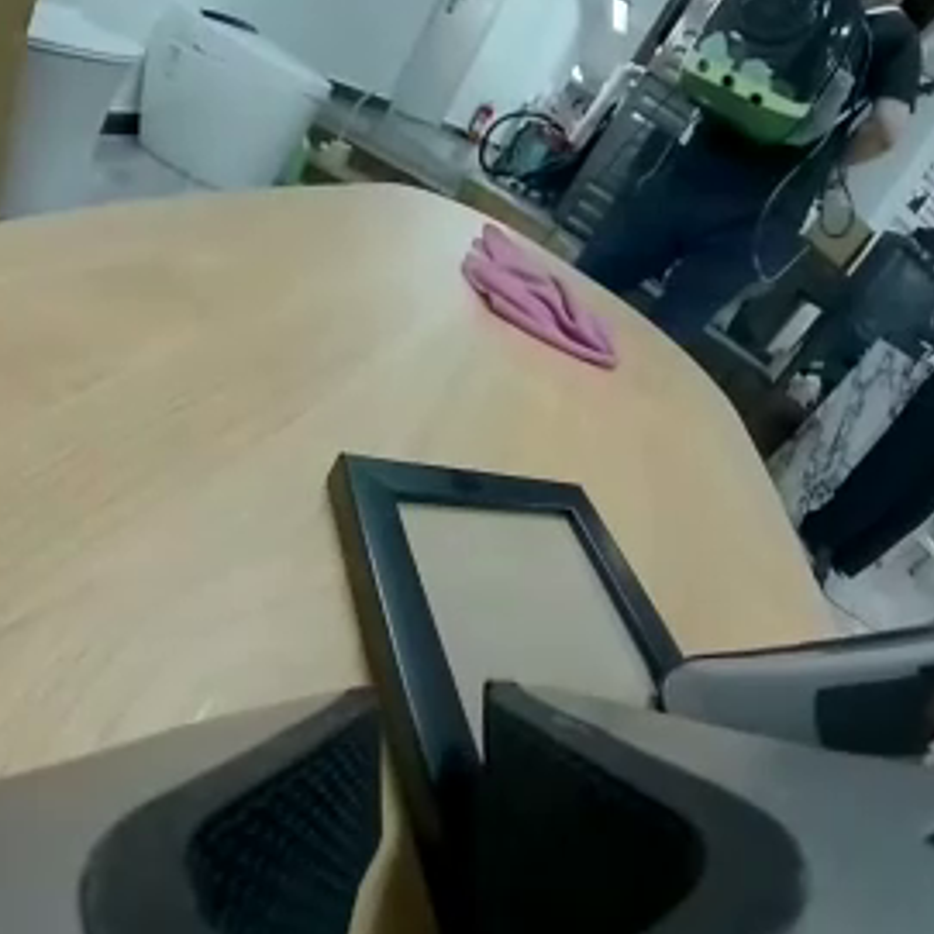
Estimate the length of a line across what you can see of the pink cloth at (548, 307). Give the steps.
Actual size ≈ 15.5 cm
Opposite edges: (469, 251), (615, 355)
Size in pixels = sqrt((615 - 469)^2 + (355 - 251)^2) = 179 px
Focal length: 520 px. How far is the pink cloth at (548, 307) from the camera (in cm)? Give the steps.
Depth = focal length * actual size / size in pixels = 520 * 15.5 / 179 = 45.0 cm
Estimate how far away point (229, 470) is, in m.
0.15
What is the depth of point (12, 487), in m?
0.11
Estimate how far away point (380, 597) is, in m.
0.13
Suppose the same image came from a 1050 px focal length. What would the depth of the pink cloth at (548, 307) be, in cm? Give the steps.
Depth = focal length * actual size / size in pixels = 1050 * 15.5 / 179 = 90.9 cm
